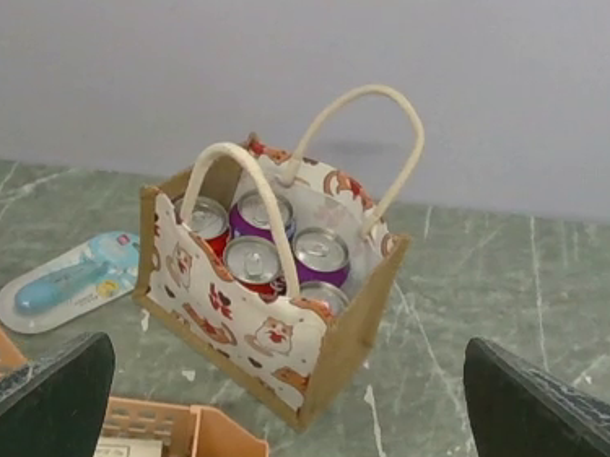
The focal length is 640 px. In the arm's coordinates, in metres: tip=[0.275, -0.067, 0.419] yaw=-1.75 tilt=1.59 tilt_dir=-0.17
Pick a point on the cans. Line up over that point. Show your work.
Cans: at (257, 259)
Where the gripper would land: below the image
Error right in the image ≈ 0.025 m
Error up in the image ≈ 0.290 m
Image right, in the arm's axes = (cos(yaw), sin(yaw)) = (cos(-1.75), sin(-1.75)) = (-0.178, -0.984)
Image up, in the arm's axes = (-sin(yaw), cos(yaw)) = (0.984, -0.178)
Move = error right * image right + error up * image up = 0.025 * (-0.178, -0.984) + 0.290 * (0.984, -0.178) = (0.281, -0.076) m
New position = tip + move = (0.275, -0.067) + (0.281, -0.076) = (0.556, -0.143) m
Length of the move = sqrt(0.281^2 + (-0.076)^2) = 0.291 m
Lined up before the move (within 0.02 m)? 0.291 >= 0.02, so no
